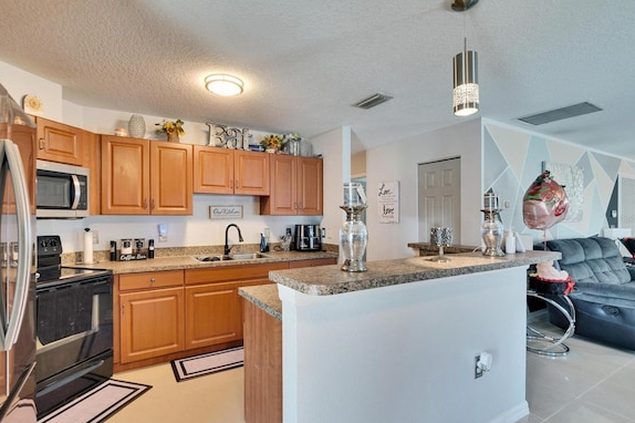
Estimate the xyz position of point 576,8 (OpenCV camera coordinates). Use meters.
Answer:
(1.38, -1.08, 1.71)

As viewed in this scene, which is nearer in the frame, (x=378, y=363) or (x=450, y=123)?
(x=378, y=363)

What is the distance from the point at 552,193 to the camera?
10.6ft

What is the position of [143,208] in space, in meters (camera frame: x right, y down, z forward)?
(-1.73, -0.02, 2.95)

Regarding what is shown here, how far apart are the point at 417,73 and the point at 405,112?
906 mm

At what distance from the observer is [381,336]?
144cm

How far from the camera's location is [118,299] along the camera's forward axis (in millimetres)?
2496

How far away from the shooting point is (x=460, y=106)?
5.08 feet

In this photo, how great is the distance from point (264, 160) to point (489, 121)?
2.63m

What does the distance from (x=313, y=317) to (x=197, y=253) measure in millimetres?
2603

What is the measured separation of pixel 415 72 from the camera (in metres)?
2.39

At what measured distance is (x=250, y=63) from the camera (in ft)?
7.20

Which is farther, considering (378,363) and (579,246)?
(579,246)

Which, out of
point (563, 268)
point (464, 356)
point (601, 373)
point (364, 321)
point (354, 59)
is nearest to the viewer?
point (364, 321)

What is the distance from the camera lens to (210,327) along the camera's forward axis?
2.92m

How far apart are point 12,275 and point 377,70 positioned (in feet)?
7.74

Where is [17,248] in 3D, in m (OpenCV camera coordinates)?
(-0.95, 0.12, 0.92)

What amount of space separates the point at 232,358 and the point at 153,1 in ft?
9.16

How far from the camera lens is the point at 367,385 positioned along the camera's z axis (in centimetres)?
140

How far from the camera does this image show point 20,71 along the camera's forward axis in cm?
221

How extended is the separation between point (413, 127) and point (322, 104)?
1.44 metres

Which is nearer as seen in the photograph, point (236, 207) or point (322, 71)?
point (322, 71)

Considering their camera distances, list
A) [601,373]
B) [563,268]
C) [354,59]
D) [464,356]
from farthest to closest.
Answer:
[563,268] → [601,373] → [354,59] → [464,356]
